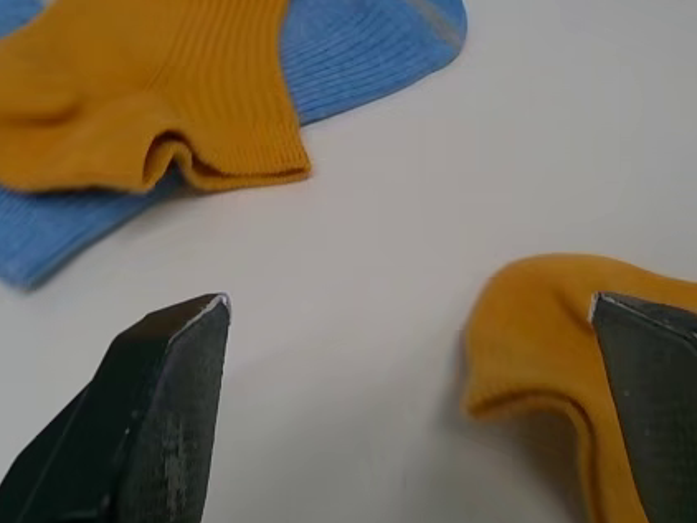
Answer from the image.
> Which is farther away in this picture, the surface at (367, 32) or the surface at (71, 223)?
The surface at (367, 32) is the farther one.
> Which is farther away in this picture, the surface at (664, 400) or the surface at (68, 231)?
The surface at (68, 231) is the farther one.
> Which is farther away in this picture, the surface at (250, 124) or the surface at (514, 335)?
The surface at (250, 124) is the farther one.
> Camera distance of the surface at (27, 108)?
That's 17.6cm.
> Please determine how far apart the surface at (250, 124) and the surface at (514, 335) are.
Roughly 9.9cm in a straight line.
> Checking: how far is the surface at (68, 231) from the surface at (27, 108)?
Somewhere around 3.9cm.
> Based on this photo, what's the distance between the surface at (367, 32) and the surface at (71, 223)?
Approximately 12.7cm.
